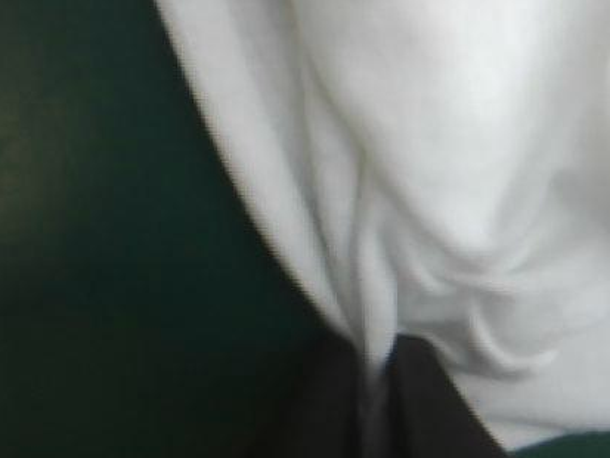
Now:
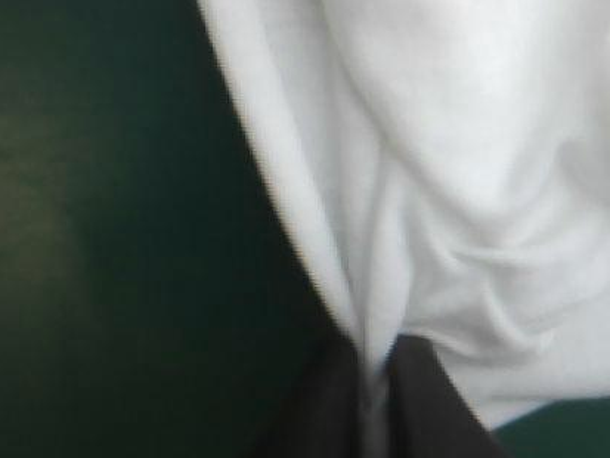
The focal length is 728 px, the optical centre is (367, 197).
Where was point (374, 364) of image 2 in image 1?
moved
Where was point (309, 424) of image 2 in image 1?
on the gripper
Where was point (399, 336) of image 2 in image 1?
moved
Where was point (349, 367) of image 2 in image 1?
on the gripper
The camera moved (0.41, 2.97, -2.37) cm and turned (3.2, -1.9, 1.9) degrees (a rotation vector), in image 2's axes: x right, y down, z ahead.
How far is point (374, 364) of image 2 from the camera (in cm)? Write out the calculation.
Same point in image 1: it moved, so can't triangulate
Estimated depth ≈ 10.8 cm
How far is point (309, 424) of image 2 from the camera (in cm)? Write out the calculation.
Same point in image 1: it moves with the camera, so can't triangulate
Estimated depth ≈ 8.8 cm
